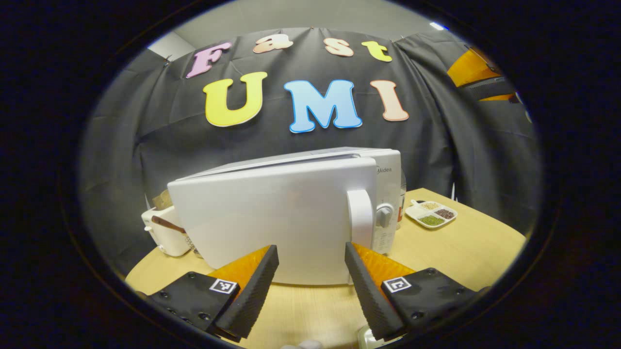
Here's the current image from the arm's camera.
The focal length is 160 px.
farther from lens, the divided dish or pixel column 244, row 272 = The divided dish.
pixel of the microwave = column 291, row 218
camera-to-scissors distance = Not in view.
pixel column 207, row 150 depth (from camera) = 613 mm.
